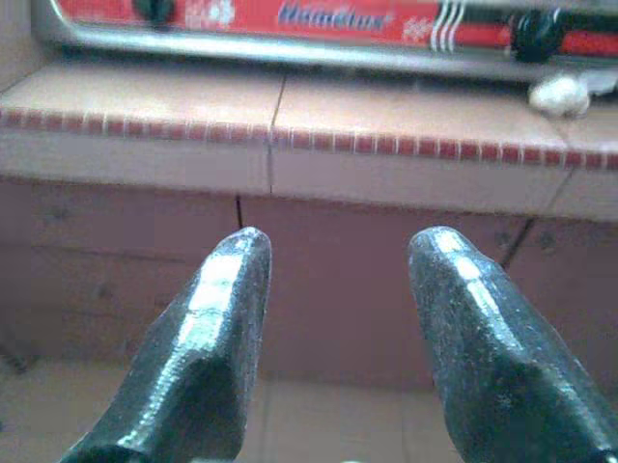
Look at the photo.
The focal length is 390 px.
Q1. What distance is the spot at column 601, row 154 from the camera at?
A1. 33.8 cm.

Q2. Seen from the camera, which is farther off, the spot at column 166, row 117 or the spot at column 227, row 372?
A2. The spot at column 166, row 117.

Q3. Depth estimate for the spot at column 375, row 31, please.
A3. 38.7 cm.

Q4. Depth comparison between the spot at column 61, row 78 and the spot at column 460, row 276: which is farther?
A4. The spot at column 61, row 78.

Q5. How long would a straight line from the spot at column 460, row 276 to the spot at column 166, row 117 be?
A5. 33.6 cm.

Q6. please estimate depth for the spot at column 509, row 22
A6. 37.9 cm.

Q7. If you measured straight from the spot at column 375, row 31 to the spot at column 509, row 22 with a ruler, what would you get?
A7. 13.0 cm.

